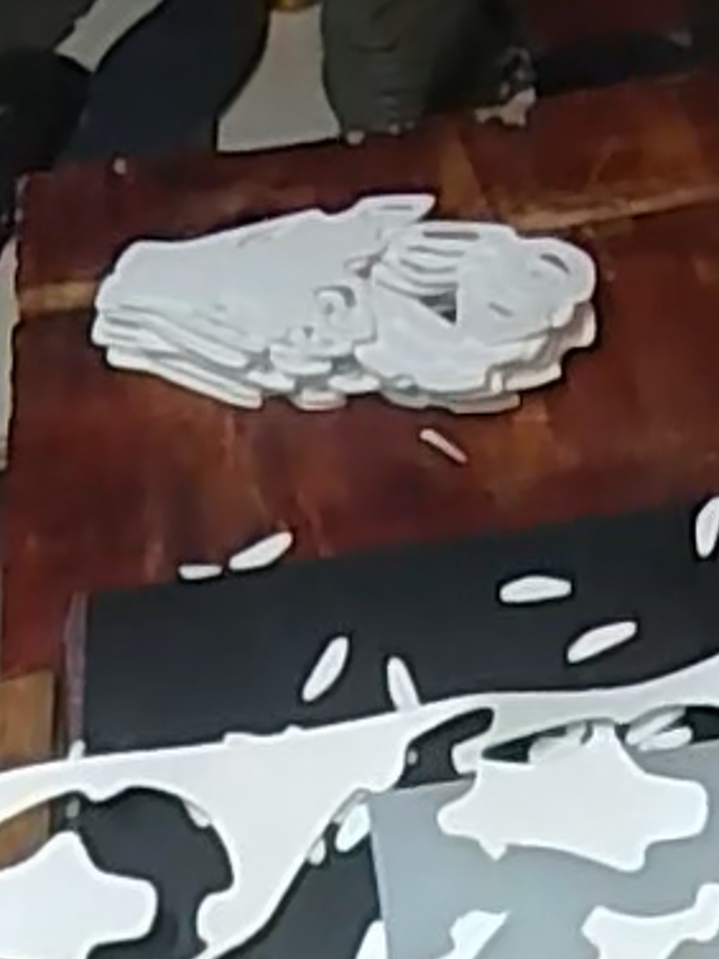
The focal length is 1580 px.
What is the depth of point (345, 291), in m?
0.780
